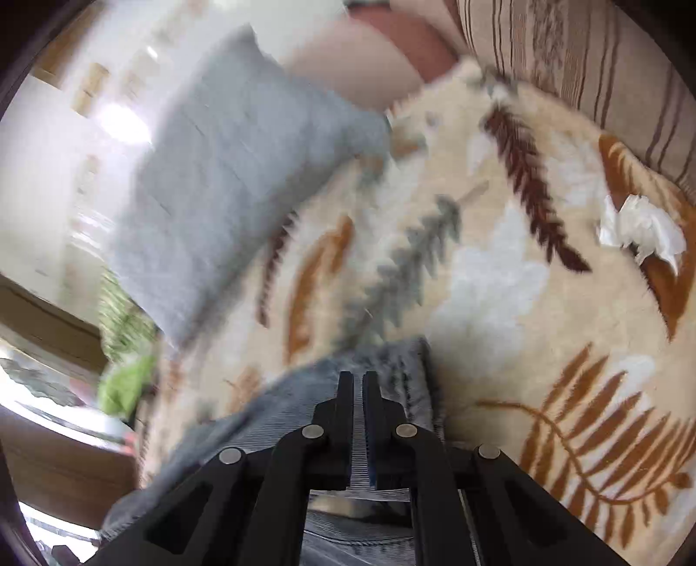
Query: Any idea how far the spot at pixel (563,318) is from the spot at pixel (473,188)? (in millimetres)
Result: Straight line: 148 mm.
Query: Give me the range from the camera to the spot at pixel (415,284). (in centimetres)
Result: About 23.2 cm.
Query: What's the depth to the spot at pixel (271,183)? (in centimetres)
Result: Looks like 34.2 cm.
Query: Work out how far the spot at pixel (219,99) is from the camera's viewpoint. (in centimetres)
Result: 29.7 cm.
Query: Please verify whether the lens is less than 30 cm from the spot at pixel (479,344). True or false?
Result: True.
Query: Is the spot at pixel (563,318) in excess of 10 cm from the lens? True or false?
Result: True.
